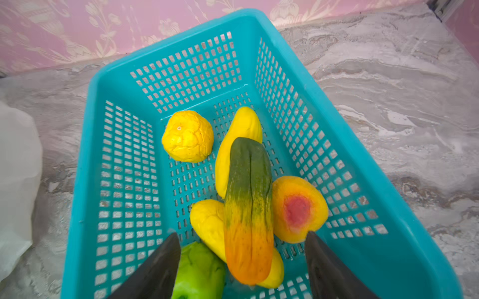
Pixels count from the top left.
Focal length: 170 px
Asked which side of the knobbly round yellow fruit @ column 187, row 135 the yellow-red peach-like fruit @ column 298, row 207 is on, which answer would be the truth, left or right?

right

Which side of the yellow-red peach-like fruit @ column 298, row 207 is its far side from the gripper, left or right, as the camera sees it?

right

A rangefinder aimed at the long green-to-orange fruit @ column 247, row 207 accidentally measured the elongated yellow fruit @ column 241, row 127 instead. Is the resulting reading for the long green-to-orange fruit @ column 247, row 207 too low or too high?

too high

